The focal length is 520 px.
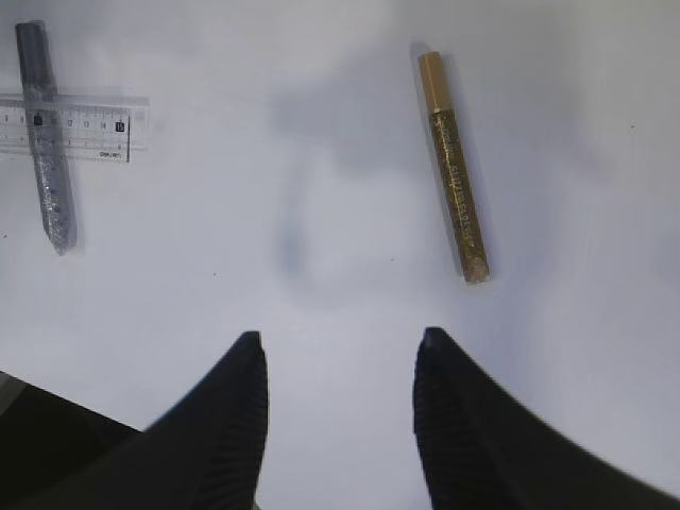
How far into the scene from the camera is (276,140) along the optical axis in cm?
29.8

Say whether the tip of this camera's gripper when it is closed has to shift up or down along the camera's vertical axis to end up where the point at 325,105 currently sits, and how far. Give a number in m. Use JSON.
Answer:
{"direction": "up", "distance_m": 0.099}

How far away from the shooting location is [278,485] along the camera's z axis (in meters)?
0.317

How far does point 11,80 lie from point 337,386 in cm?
25.8

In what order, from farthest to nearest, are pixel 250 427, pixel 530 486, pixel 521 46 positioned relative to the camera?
pixel 521 46 → pixel 250 427 → pixel 530 486

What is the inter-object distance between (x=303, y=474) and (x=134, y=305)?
0.470ft

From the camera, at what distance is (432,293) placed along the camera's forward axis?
30.2 cm

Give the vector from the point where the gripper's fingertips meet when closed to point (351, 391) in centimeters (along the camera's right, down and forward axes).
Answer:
(0.6, 6.7, 18.9)

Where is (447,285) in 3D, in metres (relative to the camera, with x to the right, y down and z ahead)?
(0.061, 0.029, 0.301)

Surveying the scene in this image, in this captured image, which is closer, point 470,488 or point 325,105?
point 470,488

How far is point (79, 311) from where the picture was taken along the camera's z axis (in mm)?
313

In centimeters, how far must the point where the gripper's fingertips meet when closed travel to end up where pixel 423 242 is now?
18.6

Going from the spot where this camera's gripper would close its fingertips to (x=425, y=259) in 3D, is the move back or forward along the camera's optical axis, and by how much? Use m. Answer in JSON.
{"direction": "forward", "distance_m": 0.179}

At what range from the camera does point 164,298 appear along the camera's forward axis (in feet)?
1.016

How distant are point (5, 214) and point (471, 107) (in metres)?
0.276

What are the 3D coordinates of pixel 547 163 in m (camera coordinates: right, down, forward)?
(0.114, -0.040, 0.292)

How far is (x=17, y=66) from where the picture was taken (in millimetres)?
300

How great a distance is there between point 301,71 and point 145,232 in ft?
0.426

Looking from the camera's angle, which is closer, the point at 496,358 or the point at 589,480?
the point at 589,480

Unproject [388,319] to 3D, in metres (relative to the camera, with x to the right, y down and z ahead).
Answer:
(0.027, 0.049, 0.305)

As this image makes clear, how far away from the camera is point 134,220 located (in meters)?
0.306

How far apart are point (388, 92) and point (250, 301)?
144 mm

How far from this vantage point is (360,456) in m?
0.314

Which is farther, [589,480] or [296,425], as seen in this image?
[296,425]

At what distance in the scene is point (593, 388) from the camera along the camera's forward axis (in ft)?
0.993

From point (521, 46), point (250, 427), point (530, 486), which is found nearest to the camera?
point (530, 486)

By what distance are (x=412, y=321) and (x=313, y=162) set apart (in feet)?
0.357
